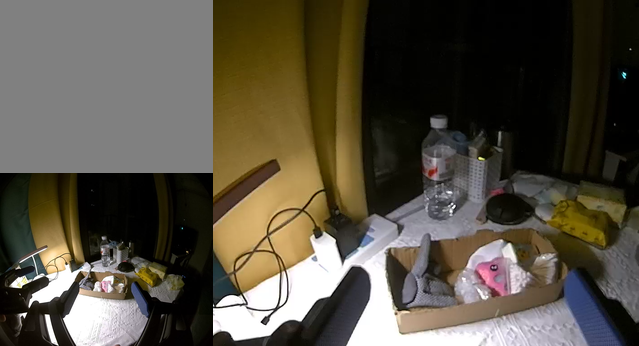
Q1. From the camera, how far is the shallow cardboard box at [480, 313]?
Options: 0.343 m | 0.811 m | 0.528 m
A1. 0.343 m

Q2. From the camera, how far is the surface at [479, 137]?
Options: 0.629 m | 0.888 m
A2. 0.629 m

Q3. From the camera, how far is the surface at [634, 285]?
Options: 0.375 m | 0.182 m
A3. 0.375 m

